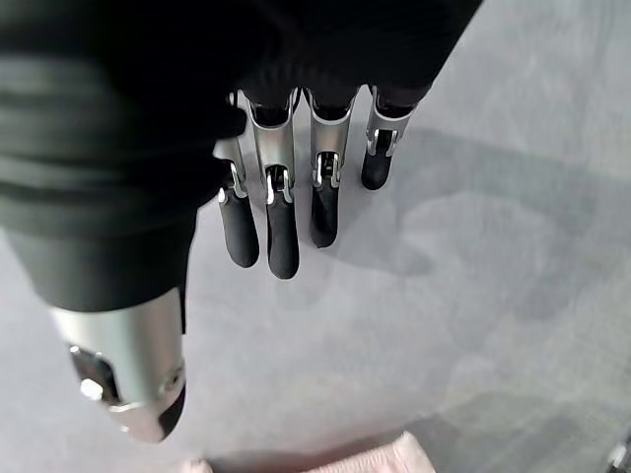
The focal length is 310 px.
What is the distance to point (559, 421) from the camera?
0.315 m

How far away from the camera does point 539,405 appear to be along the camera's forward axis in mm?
285

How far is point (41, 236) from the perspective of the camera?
0.047 m

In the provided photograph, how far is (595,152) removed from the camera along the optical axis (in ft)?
0.634

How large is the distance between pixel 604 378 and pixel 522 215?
0.282 metres

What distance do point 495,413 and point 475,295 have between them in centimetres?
13.4

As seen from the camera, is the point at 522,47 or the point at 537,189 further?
the point at 537,189

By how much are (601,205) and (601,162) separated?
0.034 m

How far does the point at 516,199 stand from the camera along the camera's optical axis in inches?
7.10

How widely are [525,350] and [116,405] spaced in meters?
0.281

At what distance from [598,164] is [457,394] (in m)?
0.181

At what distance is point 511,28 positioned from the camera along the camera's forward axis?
14.0cm

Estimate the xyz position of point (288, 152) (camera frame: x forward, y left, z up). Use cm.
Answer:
(11.5, 0.4, 3.7)

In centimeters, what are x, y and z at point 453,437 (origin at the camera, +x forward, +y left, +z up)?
(24.6, -12.1, -14.7)

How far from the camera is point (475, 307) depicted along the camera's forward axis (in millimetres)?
200

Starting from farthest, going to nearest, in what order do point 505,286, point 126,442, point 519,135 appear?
point 505,286
point 519,135
point 126,442

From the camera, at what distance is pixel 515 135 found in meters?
0.164

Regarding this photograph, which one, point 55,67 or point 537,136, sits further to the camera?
point 537,136

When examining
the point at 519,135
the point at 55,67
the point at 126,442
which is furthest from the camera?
the point at 519,135

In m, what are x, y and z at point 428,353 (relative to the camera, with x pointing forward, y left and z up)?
(0.198, -0.081, -0.065)

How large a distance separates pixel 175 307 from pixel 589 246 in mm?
287

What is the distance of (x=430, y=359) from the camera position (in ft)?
0.658
